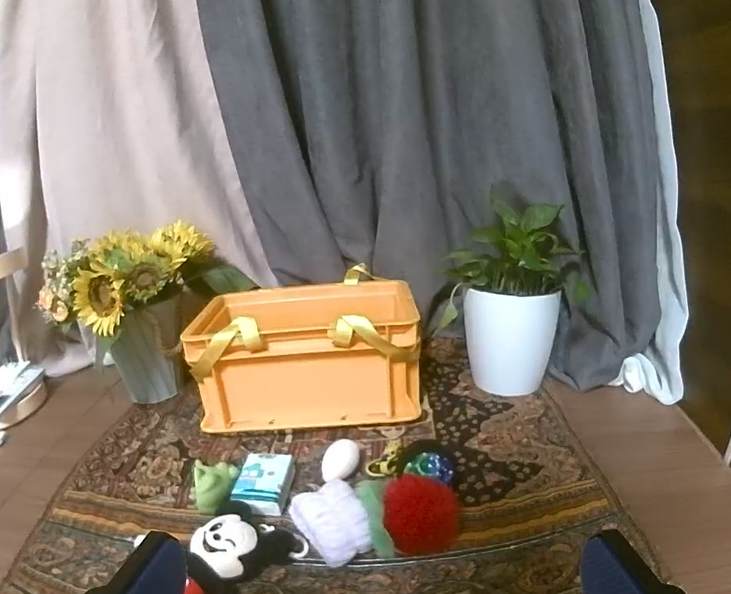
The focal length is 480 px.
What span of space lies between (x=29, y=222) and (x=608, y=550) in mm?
1031

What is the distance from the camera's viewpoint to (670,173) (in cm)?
57.9

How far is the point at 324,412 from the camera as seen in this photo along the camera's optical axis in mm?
601

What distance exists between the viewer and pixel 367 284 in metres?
0.72

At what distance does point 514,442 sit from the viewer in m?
0.54

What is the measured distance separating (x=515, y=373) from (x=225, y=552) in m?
0.45

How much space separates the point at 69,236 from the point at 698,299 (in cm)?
102.5

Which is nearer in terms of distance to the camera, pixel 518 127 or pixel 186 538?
pixel 186 538

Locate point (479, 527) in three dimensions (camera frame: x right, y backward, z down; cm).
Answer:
(10.9, -41.0, 21.6)

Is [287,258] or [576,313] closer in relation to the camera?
[576,313]

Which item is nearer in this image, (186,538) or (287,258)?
(186,538)

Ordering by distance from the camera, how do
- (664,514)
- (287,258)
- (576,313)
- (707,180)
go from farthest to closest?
1. (287,258)
2. (576,313)
3. (707,180)
4. (664,514)

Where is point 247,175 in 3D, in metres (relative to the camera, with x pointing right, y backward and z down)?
(-0.206, -0.818, -0.220)

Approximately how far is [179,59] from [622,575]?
887 millimetres

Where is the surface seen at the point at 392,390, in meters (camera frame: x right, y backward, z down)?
(0.033, -0.588, 0.115)

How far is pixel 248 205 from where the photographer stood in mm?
850

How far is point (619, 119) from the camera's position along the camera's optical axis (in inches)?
21.86

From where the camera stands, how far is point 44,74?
679 mm

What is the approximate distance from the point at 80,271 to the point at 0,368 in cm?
42.9

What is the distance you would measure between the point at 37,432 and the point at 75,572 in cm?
37.7

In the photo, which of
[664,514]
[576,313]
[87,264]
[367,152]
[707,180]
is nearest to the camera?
[664,514]

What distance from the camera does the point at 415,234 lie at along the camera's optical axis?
0.74 meters

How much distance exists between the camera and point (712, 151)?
1.616 feet
